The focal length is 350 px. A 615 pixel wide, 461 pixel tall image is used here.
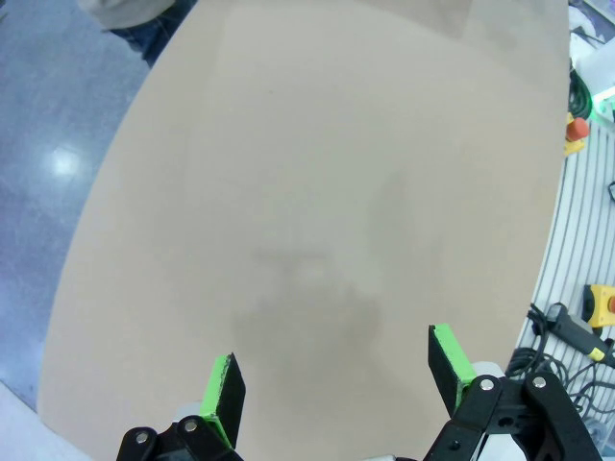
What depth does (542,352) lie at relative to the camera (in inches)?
19.36

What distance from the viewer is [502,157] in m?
0.41

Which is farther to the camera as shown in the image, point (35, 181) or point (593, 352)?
point (35, 181)

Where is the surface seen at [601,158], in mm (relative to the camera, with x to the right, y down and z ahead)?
(625, -166, 547)

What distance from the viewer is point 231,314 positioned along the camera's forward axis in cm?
39.2

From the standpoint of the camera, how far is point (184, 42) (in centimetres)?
42.5

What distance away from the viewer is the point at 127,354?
0.39m

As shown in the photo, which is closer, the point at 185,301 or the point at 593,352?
the point at 185,301

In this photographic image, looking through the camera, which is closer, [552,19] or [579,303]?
[552,19]

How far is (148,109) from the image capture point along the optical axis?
0.41 metres

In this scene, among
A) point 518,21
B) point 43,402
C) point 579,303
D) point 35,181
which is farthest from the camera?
point 35,181

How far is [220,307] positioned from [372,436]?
24.5 cm

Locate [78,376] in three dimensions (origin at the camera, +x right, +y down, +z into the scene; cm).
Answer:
(-32.0, 19.3, 38.2)

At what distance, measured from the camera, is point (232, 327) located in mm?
391

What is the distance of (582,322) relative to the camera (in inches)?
19.09

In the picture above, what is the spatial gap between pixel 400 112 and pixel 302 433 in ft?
1.37

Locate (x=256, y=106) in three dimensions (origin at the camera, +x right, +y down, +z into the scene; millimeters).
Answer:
(-67, -164, 415)

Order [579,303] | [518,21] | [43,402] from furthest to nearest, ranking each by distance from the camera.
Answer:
1. [579,303]
2. [518,21]
3. [43,402]

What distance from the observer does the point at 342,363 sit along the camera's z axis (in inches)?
15.26

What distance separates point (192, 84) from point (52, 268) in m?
1.41

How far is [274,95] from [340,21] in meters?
0.15

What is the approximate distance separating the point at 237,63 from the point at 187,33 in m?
0.10

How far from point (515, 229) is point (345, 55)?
0.32 meters
